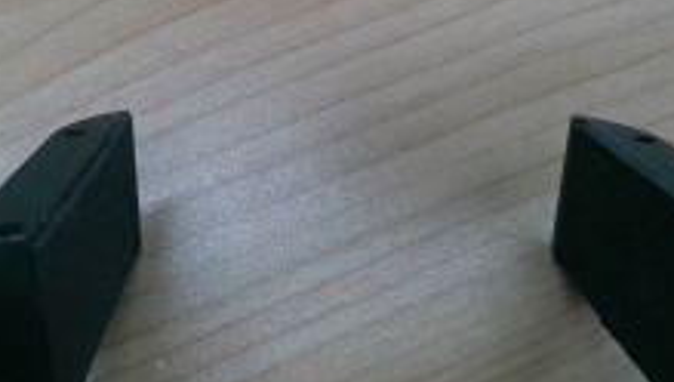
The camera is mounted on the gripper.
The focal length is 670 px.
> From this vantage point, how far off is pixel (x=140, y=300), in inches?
Approximately 4.1 inches.
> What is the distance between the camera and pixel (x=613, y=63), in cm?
Maybe 12.7 centimeters.
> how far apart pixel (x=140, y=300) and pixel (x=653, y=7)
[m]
That's roughly 0.111 meters.
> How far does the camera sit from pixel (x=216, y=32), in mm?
The depth is 124 millimeters.
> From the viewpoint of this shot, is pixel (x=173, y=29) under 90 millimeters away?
No.
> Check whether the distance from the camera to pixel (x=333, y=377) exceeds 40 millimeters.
Yes.
